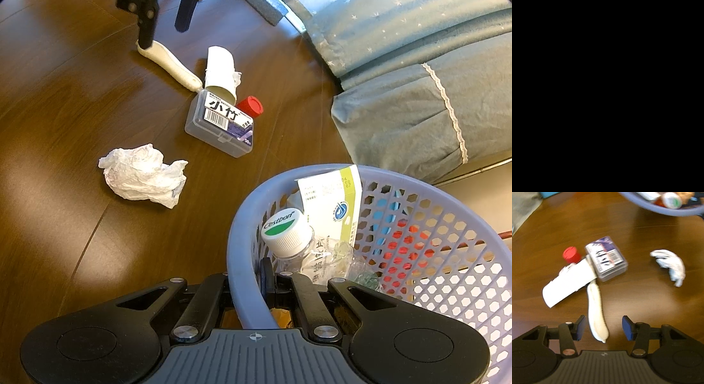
As far as I can tell, the long white paper twist seen at column 595, row 312 is 18.8 cm from the camera.
In the real scene, the surface at column 567, row 307 and the white paper tube seen at column 569, row 282 are separated by 4.5 cm, point to point.
The crumpled tissue seen at column 670, row 265 sits 17.5 cm from the camera.
The distance separating the basket seen at column 663, row 208 and the crumpled tissue seen at column 670, row 265 is roughly 9.7 cm.
